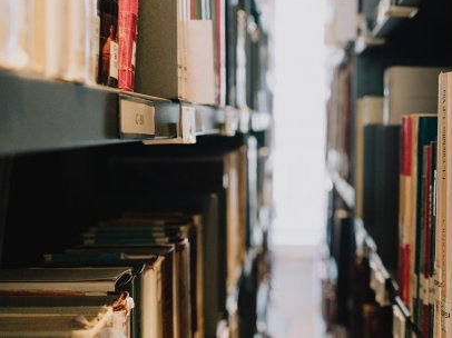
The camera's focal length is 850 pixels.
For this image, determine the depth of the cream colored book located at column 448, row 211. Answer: 30.2in.
